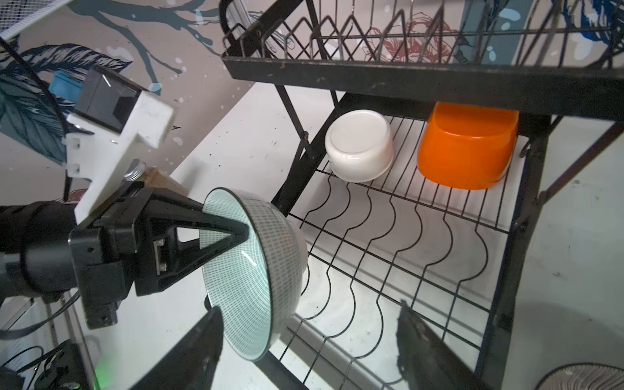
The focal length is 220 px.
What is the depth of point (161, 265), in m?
0.167
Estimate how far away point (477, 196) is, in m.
0.288
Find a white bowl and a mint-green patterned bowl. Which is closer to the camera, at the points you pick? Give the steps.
White bowl: pixel (358, 137), depth: about 33.1 cm
Mint-green patterned bowl: pixel (252, 278), depth: about 20.9 cm
Depths: 20.9 < 33.1
Answer: mint-green patterned bowl
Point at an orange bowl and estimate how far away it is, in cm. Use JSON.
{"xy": [469, 140], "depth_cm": 24.7}
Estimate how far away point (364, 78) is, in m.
0.128
